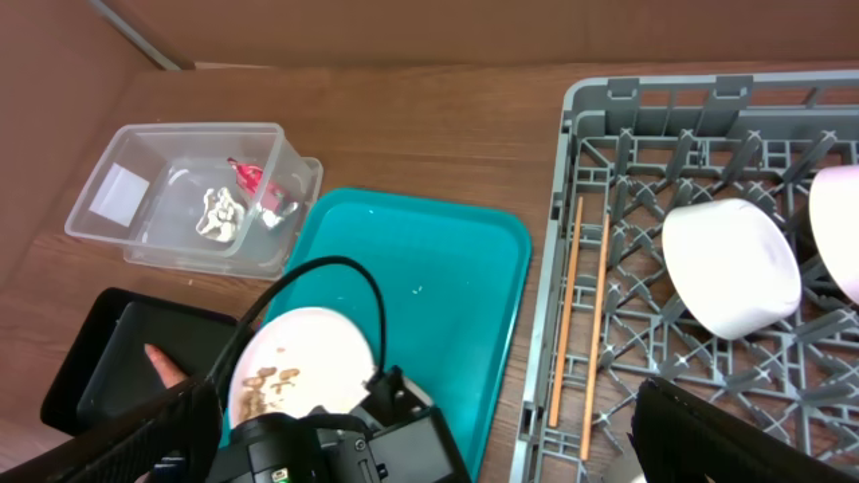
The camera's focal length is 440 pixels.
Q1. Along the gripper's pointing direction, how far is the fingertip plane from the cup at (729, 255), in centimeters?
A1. 22.2 cm

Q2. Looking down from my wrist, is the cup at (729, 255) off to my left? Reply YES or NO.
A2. NO

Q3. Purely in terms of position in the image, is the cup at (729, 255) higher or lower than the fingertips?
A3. higher

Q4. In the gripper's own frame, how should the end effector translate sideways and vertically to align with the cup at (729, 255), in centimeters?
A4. right: 22.8 cm and down: 7.5 cm

